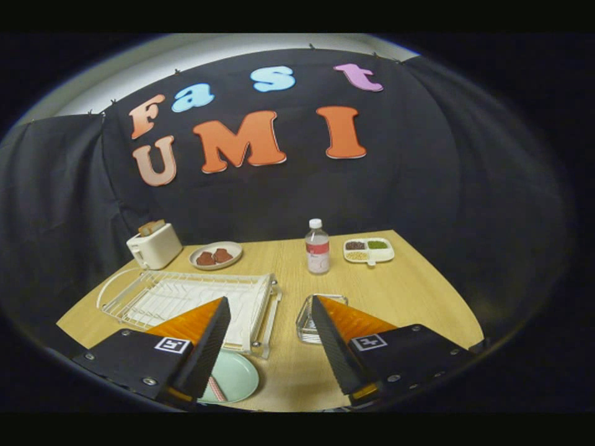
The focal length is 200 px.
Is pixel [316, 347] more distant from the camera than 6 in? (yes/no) yes
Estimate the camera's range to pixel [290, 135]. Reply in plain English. 25.3 in or so.
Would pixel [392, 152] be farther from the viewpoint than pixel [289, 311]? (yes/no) yes
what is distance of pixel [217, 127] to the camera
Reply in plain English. The camera is 24.8 in from pixel [217, 127].
